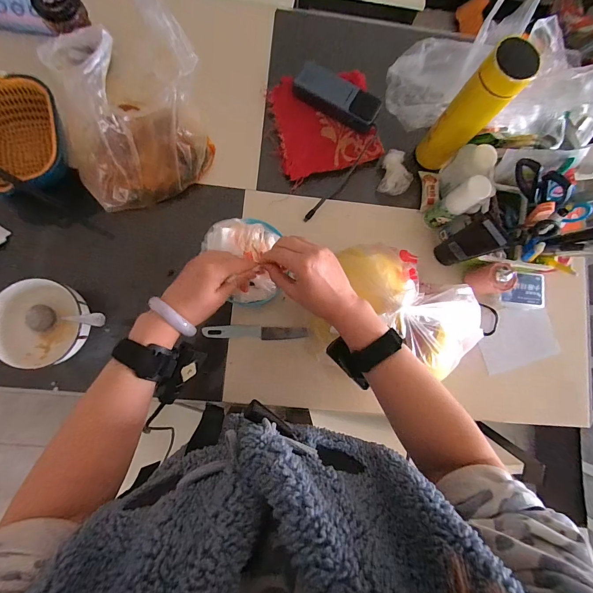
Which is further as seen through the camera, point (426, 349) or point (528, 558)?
point (426, 349)

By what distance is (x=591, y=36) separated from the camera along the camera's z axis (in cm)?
115.4

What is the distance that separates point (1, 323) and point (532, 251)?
801 millimetres

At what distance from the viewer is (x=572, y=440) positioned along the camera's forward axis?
3.806 ft

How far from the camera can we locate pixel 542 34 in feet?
1.998

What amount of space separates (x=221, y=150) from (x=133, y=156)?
154 mm

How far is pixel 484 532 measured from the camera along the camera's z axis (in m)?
0.217

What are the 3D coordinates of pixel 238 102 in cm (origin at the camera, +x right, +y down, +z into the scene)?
(-10.5, -34.8, 58.7)

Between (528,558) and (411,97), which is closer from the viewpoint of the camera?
(528,558)

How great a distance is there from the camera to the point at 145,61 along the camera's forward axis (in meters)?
0.522

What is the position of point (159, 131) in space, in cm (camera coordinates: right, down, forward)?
(-20.5, -24.7, 48.9)

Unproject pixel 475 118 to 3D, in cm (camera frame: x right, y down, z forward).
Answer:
(26.2, -26.0, 47.8)

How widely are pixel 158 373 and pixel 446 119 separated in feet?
1.799

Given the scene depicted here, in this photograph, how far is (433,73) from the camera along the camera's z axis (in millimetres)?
559

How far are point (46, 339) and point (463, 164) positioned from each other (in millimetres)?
720

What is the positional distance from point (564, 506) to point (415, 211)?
1.295m

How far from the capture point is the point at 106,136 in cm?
45.5

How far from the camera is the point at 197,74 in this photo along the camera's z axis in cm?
55.1

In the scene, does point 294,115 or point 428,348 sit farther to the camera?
point 294,115

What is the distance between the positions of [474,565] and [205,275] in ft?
1.028

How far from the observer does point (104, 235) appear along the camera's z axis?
608 millimetres

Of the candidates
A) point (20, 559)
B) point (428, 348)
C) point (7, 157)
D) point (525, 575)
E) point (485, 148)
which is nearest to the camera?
point (525, 575)

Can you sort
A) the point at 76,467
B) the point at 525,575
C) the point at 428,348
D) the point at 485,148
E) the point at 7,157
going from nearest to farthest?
1. the point at 525,575
2. the point at 76,467
3. the point at 428,348
4. the point at 485,148
5. the point at 7,157
